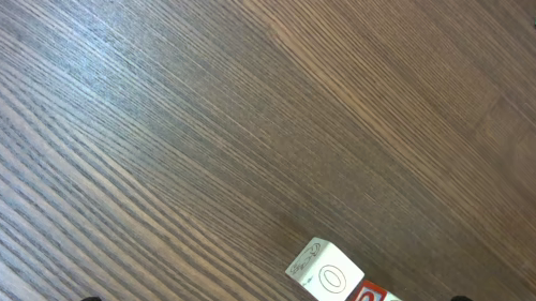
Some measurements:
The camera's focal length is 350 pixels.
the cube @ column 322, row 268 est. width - 3.8 centimeters
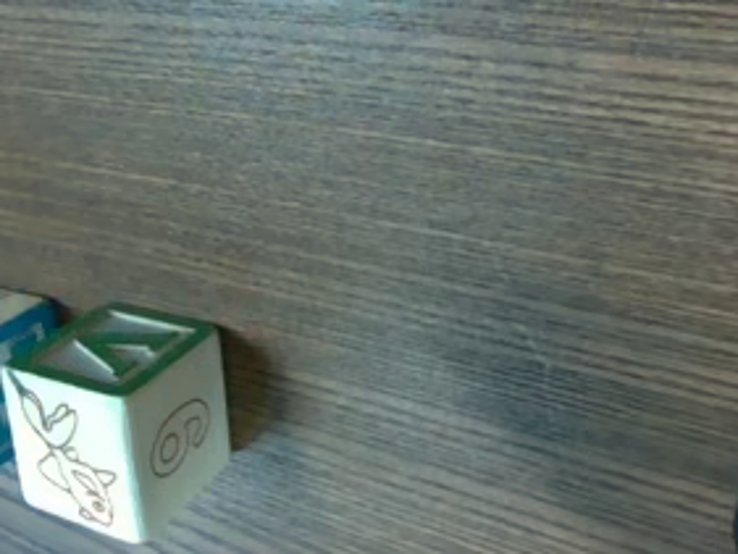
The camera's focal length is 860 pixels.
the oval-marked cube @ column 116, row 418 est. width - 4.0 centimeters
